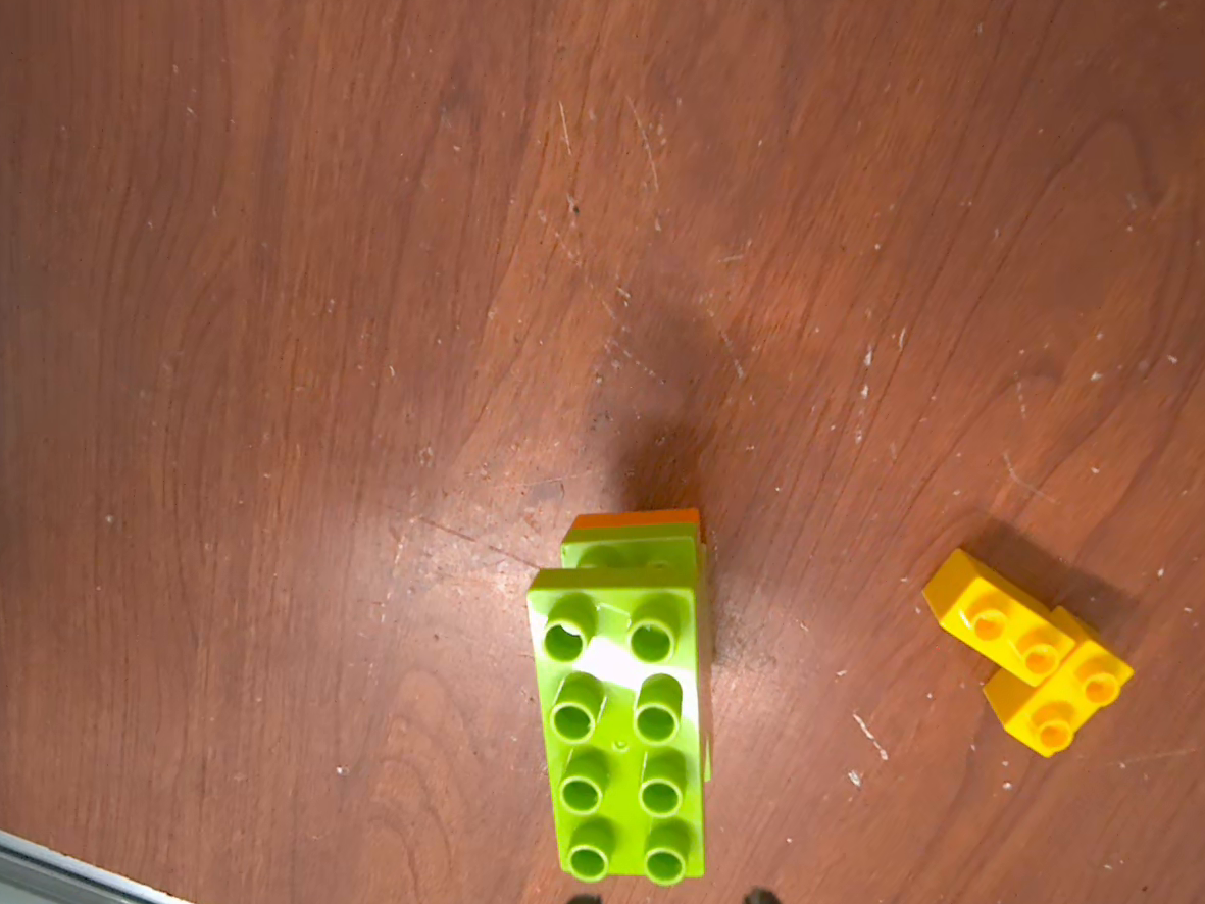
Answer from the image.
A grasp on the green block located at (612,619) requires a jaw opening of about 32 mm.
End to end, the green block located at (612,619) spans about 66 mm.
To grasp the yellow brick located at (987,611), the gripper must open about 18 mm.
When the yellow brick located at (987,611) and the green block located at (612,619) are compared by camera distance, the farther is the yellow brick.
